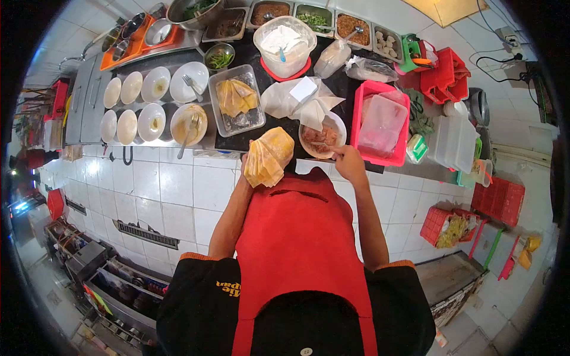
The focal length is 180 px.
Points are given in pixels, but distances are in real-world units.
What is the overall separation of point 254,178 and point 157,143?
451 mm

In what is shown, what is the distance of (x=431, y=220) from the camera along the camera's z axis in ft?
5.57

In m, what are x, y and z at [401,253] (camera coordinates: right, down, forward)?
(1.415, 0.883, 1.796)

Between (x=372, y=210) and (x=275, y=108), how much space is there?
1.530 feet

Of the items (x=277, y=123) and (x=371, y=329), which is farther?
(x=277, y=123)

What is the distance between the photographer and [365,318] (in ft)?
0.60

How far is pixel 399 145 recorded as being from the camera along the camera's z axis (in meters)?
0.62

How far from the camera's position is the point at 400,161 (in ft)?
1.99

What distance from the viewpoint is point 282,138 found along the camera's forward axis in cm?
52.5

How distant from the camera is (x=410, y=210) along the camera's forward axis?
5.744 feet

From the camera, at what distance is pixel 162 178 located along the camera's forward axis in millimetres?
1527

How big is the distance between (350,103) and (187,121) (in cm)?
64.4

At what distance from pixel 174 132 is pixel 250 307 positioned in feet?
2.12

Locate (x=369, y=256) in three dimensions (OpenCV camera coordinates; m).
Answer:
(0.224, 0.202, 0.427)

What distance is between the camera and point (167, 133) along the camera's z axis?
2.031 feet

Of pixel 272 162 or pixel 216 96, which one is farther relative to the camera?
pixel 216 96

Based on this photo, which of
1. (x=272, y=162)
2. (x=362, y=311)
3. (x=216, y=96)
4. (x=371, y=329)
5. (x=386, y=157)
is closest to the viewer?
(x=371, y=329)

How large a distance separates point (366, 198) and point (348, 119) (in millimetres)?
361

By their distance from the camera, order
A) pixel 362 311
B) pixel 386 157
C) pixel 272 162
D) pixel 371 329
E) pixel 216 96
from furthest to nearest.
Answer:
1. pixel 386 157
2. pixel 216 96
3. pixel 272 162
4. pixel 362 311
5. pixel 371 329

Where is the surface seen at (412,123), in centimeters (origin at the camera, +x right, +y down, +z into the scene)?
(58.4, -27.1, 66.9)

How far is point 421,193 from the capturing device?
1750 millimetres

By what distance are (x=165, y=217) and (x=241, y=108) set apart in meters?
1.63
